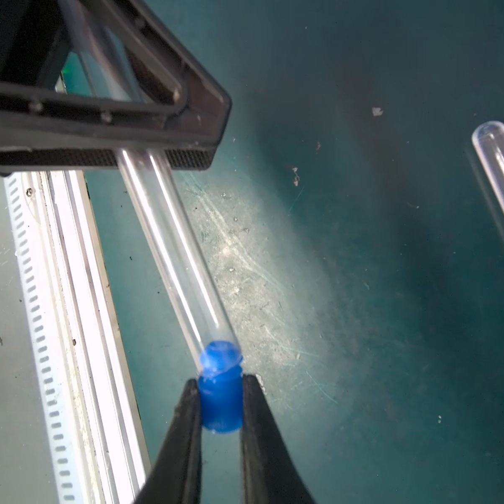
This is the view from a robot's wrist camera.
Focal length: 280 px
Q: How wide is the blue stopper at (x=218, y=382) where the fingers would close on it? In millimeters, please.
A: 13 mm
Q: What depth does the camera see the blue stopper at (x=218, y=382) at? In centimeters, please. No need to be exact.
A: 8 cm
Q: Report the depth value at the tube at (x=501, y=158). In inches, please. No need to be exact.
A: 6 in
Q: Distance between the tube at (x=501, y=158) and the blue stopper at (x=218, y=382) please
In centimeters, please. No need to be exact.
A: 18 cm
